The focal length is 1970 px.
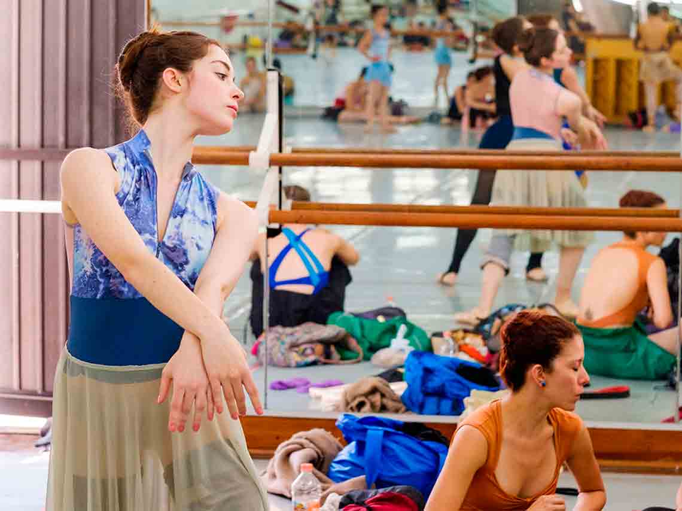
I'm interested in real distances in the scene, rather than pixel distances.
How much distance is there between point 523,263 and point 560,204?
3.13 meters

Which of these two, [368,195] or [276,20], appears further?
[276,20]

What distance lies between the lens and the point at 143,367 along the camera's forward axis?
305cm

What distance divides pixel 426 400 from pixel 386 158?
104 centimetres

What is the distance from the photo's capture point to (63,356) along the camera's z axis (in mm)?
3190

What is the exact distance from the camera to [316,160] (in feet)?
21.5

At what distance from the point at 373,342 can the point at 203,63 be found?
596cm

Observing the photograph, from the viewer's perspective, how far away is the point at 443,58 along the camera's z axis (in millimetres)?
27782

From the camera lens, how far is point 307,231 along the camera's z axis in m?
9.62

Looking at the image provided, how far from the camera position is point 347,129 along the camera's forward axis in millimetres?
24244

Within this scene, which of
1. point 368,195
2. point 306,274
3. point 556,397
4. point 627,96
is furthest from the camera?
point 627,96

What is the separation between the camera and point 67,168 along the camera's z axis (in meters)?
3.00

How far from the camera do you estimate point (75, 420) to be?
123 inches

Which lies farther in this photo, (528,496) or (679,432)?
(679,432)

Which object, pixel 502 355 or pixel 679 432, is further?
pixel 679 432

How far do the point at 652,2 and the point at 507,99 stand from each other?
48.2 feet

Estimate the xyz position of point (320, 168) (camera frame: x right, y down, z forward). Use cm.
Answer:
(-22, -94, 2137)

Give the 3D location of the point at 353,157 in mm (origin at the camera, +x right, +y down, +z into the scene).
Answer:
(41, -330, 6654)

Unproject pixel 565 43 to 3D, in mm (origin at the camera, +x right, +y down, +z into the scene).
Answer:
(1179, -1113, 10373)

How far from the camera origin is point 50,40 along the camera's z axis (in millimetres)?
7237

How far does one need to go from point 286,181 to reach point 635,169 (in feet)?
40.0

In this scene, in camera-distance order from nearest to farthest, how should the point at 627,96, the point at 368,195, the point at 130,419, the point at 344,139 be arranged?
the point at 130,419
the point at 368,195
the point at 344,139
the point at 627,96

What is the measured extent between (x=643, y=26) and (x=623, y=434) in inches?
784
